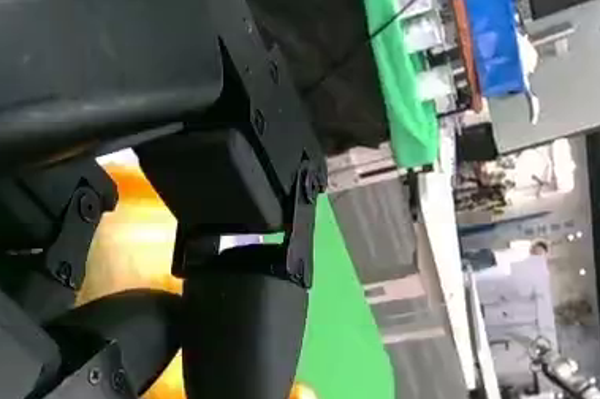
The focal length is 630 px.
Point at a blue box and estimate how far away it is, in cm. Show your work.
Location: (491, 27)
Edge pixels: (470, 31), (519, 23)
Span in pixels = √((519 - 470)² + (31 - 23)²) = 50 px
Physical span ≈ 8.0 cm
Depth = focal length × physical span / span in pixels = 630 × 8.0 / 50 = 100.8 cm
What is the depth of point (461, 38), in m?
1.089
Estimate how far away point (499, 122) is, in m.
1.374
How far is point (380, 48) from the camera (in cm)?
100.3
